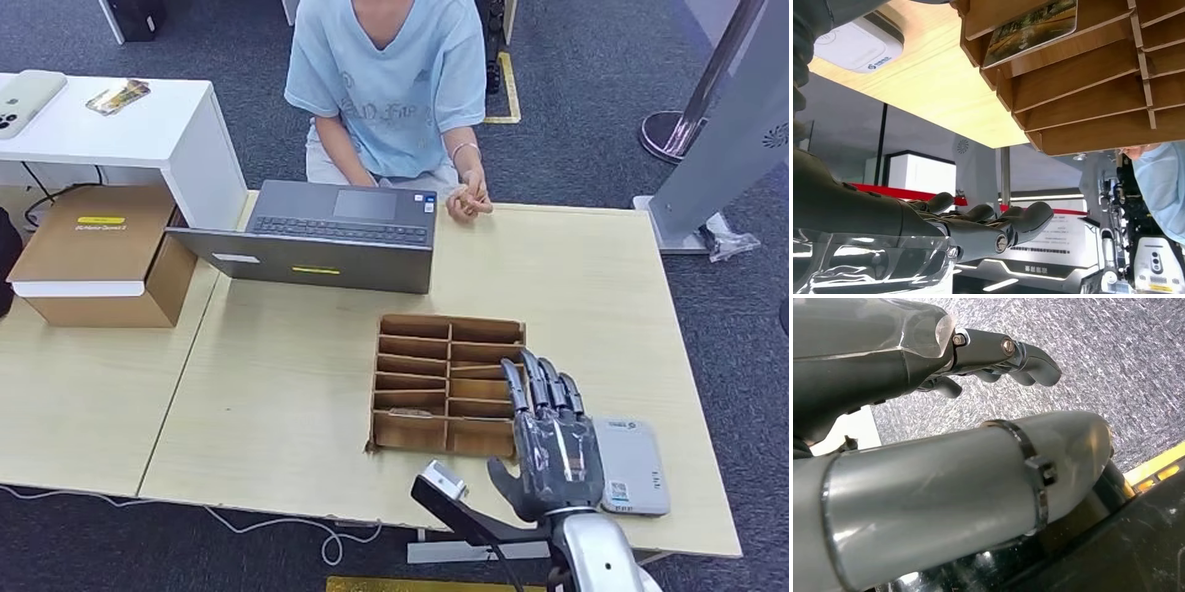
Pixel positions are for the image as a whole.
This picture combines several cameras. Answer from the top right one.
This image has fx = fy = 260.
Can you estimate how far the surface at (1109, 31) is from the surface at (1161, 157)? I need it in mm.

about 748 millimetres

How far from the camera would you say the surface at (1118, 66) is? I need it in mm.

about 180 millimetres

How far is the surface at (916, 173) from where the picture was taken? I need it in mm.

about 3805 millimetres

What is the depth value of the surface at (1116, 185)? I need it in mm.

about 2022 millimetres

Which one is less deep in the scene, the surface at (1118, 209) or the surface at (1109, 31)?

the surface at (1109, 31)

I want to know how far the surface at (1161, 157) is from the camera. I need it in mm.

about 782 millimetres

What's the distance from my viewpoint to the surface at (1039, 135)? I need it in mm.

about 266 millimetres

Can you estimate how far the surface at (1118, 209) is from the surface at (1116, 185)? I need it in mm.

about 182 millimetres

